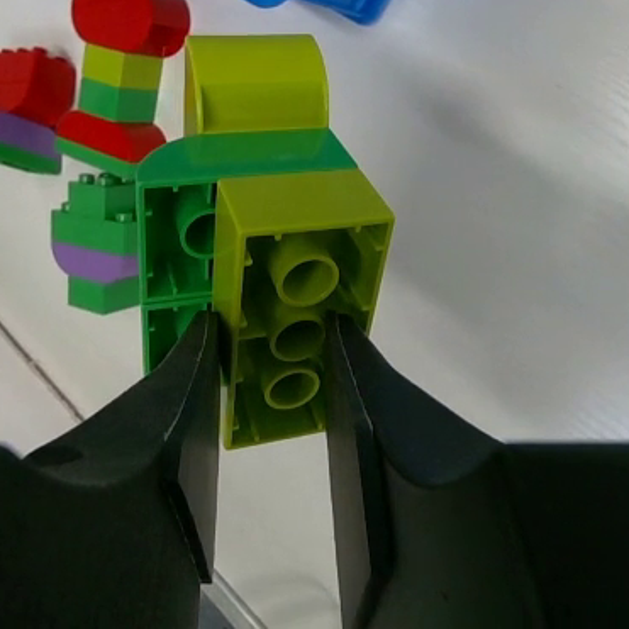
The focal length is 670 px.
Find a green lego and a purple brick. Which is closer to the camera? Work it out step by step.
Green lego: pixel (302, 239), depth ≈ 13.0 cm
Purple brick: pixel (83, 263), depth ≈ 39.5 cm
Compare the depths: 13.0 < 39.5
Closer to the camera: green lego
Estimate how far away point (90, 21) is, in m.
0.368
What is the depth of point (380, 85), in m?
0.313
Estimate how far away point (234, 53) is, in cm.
15.5
